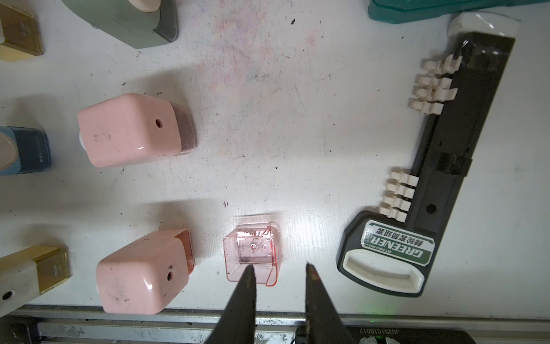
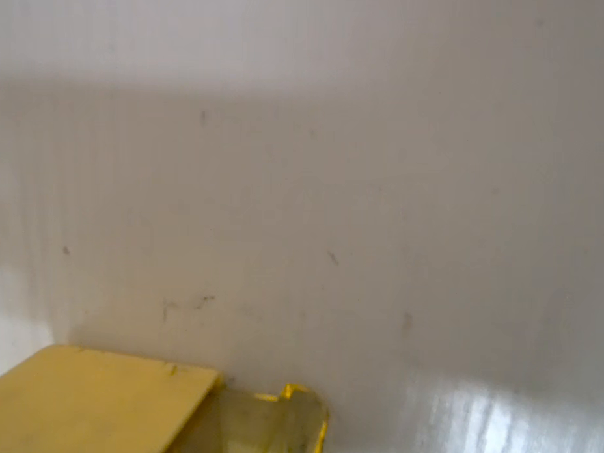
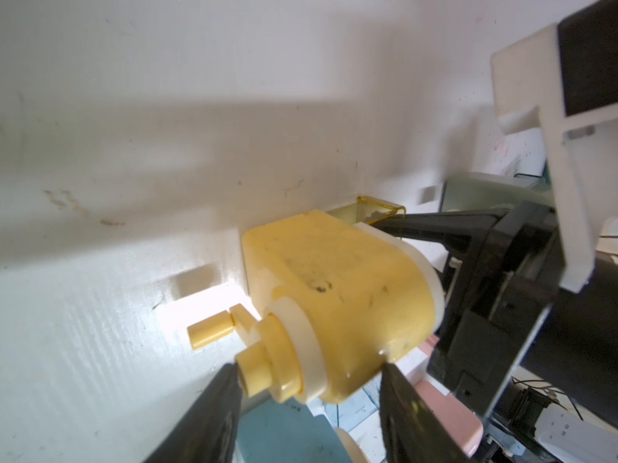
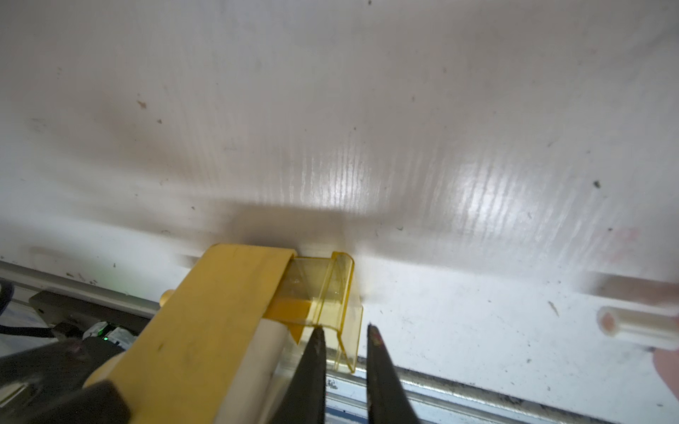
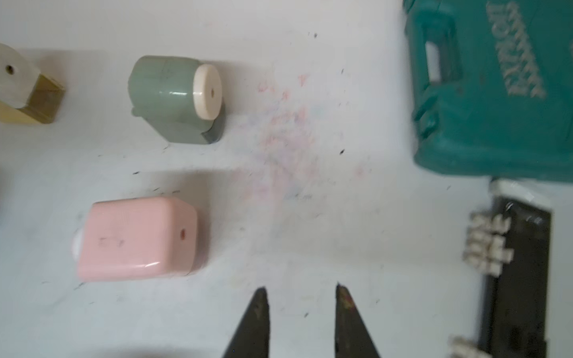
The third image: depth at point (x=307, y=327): 8 cm
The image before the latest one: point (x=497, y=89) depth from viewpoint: 8 cm
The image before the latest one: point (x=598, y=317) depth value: 10 cm
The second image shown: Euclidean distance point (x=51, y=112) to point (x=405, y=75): 7 cm
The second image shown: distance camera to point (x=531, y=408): 8 cm
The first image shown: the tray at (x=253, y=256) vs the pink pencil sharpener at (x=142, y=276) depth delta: 6 cm
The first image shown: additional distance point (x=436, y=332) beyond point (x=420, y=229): 3 cm
